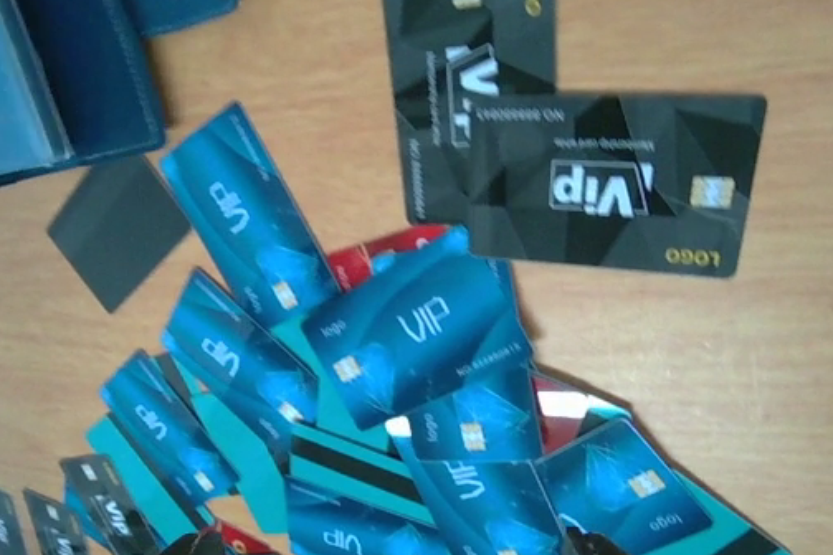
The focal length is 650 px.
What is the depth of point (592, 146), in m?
0.199
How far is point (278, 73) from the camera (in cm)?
23.6
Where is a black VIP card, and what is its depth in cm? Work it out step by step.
Position in the image: (468, 10)
Edge pixels: (392, 84), (552, 84)
Apparent span = 552 - 392 = 160 px
True span ~ 5.3 cm
Depth = focal length * true span / apparent span = 650 * 5.3 / 160 = 21.5 cm
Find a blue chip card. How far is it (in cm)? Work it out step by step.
Position in the image: (230, 189)
Edge pixels: (197, 131), (301, 313)
Apparent span = sqrt((301 - 197)**2 + (313 - 131)**2) = 210 px
True span ~ 8.5 cm
Depth = focal length * true span / apparent span = 650 * 8.5 / 210 = 26.3 cm
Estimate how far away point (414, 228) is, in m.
0.237
